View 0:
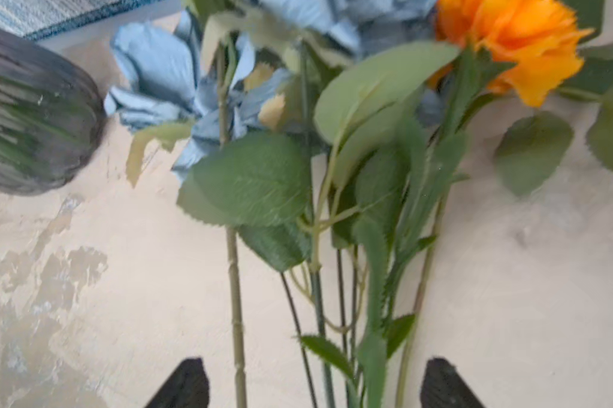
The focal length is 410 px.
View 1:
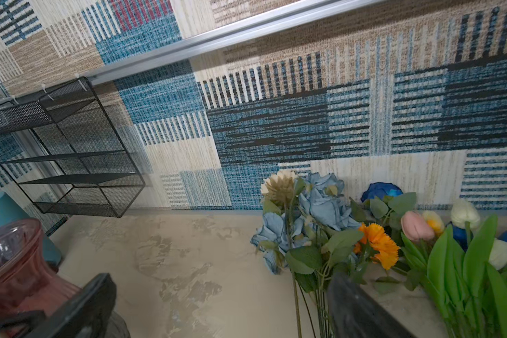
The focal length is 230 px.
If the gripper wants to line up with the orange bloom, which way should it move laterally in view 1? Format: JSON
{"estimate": "right"}
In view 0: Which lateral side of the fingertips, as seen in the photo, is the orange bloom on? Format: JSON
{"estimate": "right"}
